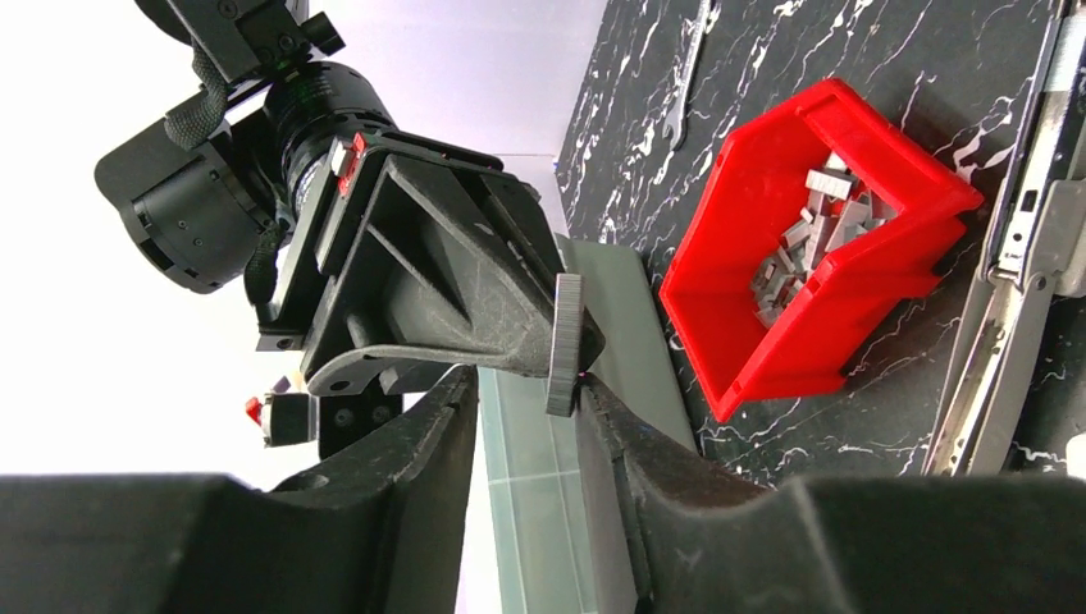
the red bin_width (mm): 181
the red bin distance from viewpoint (mm): 316
